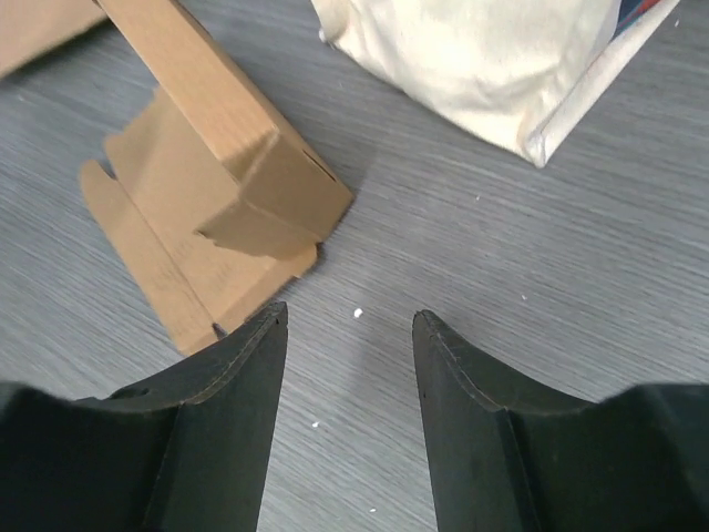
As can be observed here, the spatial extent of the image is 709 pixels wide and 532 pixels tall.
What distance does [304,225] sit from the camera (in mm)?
207

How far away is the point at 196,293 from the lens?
0.822 feet

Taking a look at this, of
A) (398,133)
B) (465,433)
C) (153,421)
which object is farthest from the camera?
(398,133)

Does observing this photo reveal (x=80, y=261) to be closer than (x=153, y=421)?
No

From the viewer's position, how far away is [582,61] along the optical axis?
5.75 inches

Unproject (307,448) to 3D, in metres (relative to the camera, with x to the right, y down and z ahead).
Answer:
(-0.025, 0.095, 0.224)

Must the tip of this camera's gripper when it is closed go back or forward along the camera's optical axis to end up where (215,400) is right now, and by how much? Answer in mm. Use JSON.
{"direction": "back", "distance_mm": 74}

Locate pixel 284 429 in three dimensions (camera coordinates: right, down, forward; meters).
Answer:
(-0.038, 0.087, 0.229)

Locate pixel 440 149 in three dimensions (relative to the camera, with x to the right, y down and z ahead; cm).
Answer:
(4.3, -6.0, 22.4)

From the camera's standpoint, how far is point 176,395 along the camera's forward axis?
0.074m

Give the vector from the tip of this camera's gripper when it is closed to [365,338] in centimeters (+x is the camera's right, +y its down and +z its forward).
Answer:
(0.7, 1.9, 7.3)

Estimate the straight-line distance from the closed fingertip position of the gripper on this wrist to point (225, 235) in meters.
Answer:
0.068

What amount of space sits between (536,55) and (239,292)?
0.182 m

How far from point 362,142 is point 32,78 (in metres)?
0.271

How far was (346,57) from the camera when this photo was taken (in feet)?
0.810

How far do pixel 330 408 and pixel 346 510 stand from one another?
0.163ft

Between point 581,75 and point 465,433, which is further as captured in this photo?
point 581,75

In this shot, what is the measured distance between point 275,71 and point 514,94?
147mm

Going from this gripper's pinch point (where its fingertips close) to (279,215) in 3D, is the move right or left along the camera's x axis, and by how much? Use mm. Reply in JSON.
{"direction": "left", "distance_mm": 30}

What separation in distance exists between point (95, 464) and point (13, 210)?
1.145 feet

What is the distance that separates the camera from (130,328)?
267 millimetres

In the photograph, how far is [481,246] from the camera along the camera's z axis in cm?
21.2

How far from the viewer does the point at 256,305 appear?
0.783 feet

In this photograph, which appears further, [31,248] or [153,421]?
[31,248]

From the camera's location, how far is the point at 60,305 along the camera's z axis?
286 millimetres

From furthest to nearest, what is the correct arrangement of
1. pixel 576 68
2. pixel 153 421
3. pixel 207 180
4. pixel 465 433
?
pixel 207 180, pixel 576 68, pixel 465 433, pixel 153 421

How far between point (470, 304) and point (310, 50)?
173 millimetres
